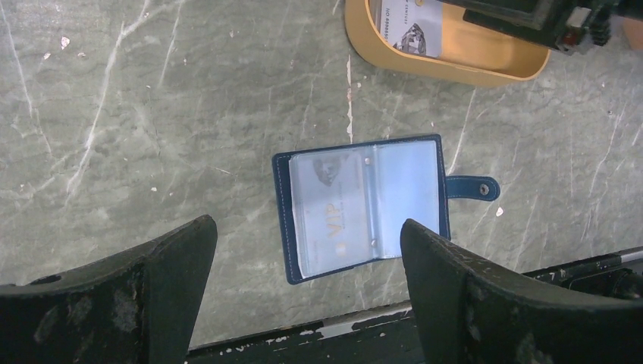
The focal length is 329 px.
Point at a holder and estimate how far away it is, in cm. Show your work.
Pixel: (364, 205)
Edges: (280, 219), (500, 192)
Size in the image = √((500 - 280)² + (219 - 192)²) = 222 px
Actual size ≈ 18.7 cm
Distance from the camera = focal length × actual size / size in the image = 329 × 18.7 / 222 = 27.7 cm
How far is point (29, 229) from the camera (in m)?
0.197
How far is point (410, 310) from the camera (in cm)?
30.6
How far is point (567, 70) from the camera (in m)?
0.364
